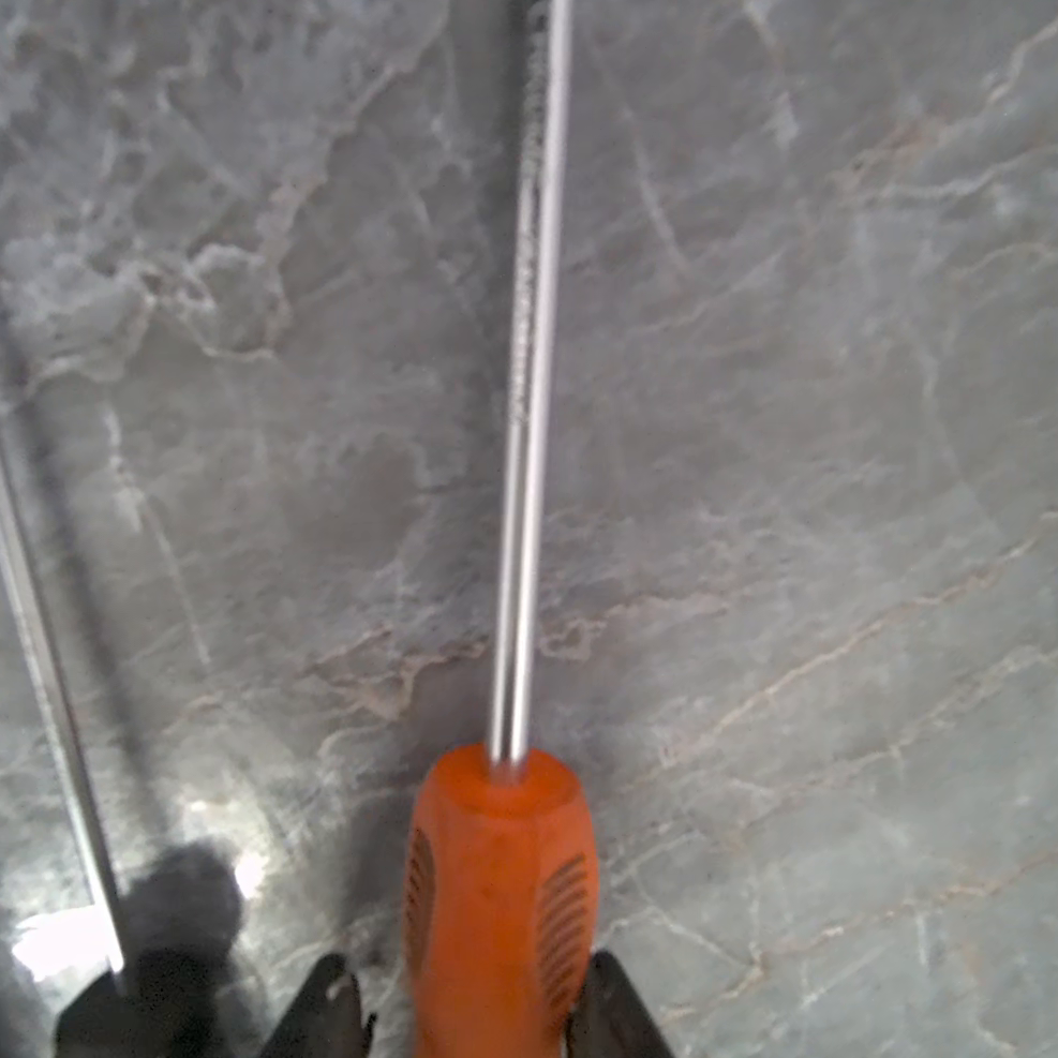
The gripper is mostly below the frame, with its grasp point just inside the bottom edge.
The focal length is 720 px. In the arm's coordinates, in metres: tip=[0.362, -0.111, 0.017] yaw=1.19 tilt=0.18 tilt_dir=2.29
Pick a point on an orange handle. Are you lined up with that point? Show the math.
Orange handle: pixel (495, 858)
Going straight down, the gripper lands at: (460, 1006)
Gap right in the picture ≈ 0.003 m
Gap up in the picture ≈ 0.028 m
Picture right, in the arm's axes = (cos(yaw), sin(yaw)) = (cos(1.19), sin(1.19)) = (0.372, 0.928)
Picture up, in the arm's axes = (-sin(yaw), cos(yaw)) = (-0.928, 0.372)
Move = gap right × picture right + gap up × picture up = 0.003 × (0.372, 0.928) + 0.028 × (-0.928, 0.372) = (-0.025, 0.013) m
Target = tip + move = (0.362, -0.111) + (-0.025, 0.013) = (0.337, -0.098) m
Length of the move = √((-0.025)² + 0.013²) = 0.028 m
Lined up (within 0.02 m)? 0.028 ≥ 0.02, so no
